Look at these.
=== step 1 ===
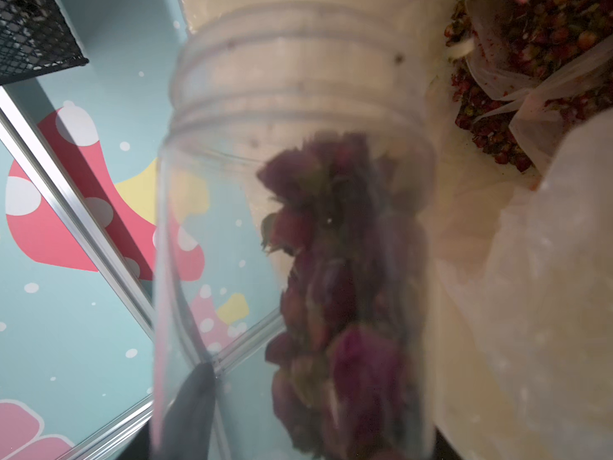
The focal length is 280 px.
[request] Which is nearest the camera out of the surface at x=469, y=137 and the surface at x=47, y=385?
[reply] surface at x=469, y=137
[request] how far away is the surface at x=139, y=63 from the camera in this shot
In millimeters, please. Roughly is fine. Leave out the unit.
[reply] 338
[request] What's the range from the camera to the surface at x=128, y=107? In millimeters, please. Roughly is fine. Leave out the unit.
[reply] 350
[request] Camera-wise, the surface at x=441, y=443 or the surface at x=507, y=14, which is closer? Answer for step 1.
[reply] surface at x=441, y=443
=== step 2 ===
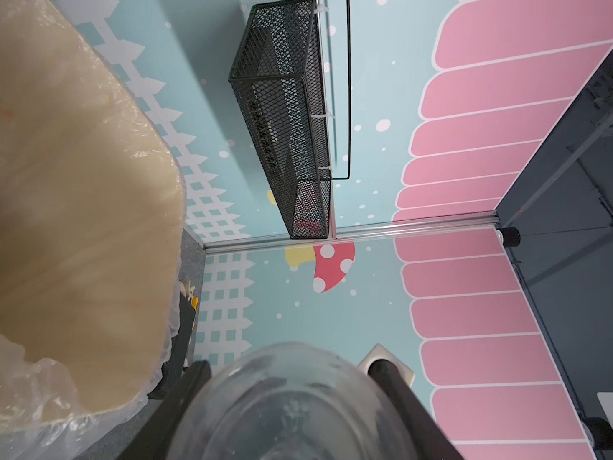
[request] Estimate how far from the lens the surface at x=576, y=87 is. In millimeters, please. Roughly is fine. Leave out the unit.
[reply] 564
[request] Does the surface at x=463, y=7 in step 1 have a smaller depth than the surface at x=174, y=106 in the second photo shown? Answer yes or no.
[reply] Yes
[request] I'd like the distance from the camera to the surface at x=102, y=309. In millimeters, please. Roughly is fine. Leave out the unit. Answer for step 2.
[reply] 234
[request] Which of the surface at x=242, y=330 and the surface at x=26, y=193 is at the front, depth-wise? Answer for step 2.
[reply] surface at x=26, y=193
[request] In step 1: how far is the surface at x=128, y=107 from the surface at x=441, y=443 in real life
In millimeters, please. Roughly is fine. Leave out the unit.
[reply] 436
